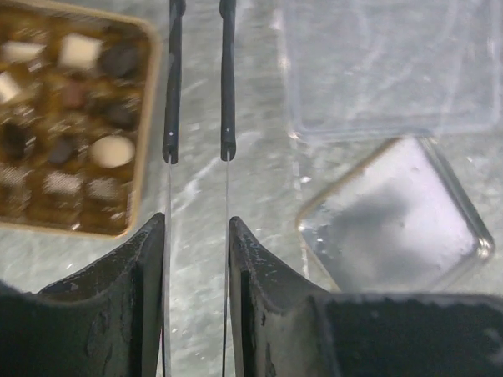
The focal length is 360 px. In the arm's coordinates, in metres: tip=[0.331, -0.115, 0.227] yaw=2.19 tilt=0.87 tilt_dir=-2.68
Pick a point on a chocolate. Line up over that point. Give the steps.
Chocolate: at (120, 56)
Going straight down, the gripper lands at: (169, 190)
Gap right in the image ≈ -0.045 m
Gap up in the image ≈ 0.116 m
Image right, in the arm's axes = (cos(yaw), sin(yaw)) = (cos(2.19), sin(2.19)) = (-0.580, 0.814)
Image up, in the arm's axes = (-sin(yaw), cos(yaw)) = (-0.814, -0.580)
Move = gap right · image right + gap up · image up = -0.045 · (-0.580, 0.814) + 0.116 · (-0.814, -0.580) = (-0.068, -0.104) m
Goal = tip + move = (0.331, -0.115) + (-0.068, -0.104) = (0.263, -0.219) m
Distance to move = √((-0.068)² + (-0.104)²) = 0.124 m
Lined up already (within 0.02 m)? 0.124 ≥ 0.02, so no
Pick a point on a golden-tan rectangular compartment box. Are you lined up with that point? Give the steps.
Golden-tan rectangular compartment box: at (15, 106)
Going straight down, the gripper lands at: (169, 190)
Gap right in the image ≈ -0.127 m
Gap up in the image ≈ 0.071 m
Image right, in the arm's axes = (cos(yaw), sin(yaw)) = (cos(2.19), sin(2.19)) = (-0.580, 0.814)
Image up, in the arm's axes = (-sin(yaw), cos(yaw)) = (-0.814, -0.580)
Move = gap right · image right + gap up · image up = -0.127 · (-0.580, 0.814) + 0.071 · (-0.814, -0.580) = (0.016, -0.145) m
Goal = tip + move = (0.331, -0.115) + (0.016, -0.145) = (0.347, -0.260) m
Distance to move = √(0.016² + (-0.145)²) = 0.146 m
Lined up (within 0.02 m)? 0.146 ≥ 0.02, so no
